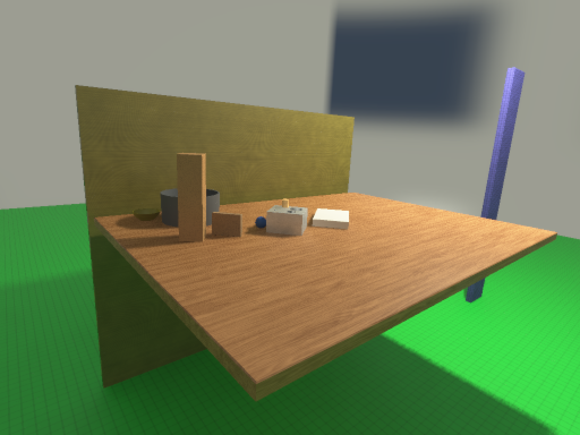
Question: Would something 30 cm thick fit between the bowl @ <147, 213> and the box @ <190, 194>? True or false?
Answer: false

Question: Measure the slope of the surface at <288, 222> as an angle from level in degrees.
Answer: 90

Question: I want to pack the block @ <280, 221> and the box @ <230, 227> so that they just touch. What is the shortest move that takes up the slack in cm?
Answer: 9

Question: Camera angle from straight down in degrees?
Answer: 77

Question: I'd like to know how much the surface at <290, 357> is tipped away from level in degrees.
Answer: 1

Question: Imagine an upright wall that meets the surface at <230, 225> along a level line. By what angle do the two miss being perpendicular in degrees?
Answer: 90

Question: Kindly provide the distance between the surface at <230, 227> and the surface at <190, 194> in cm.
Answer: 16

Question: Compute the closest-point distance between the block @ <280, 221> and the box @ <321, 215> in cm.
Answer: 3

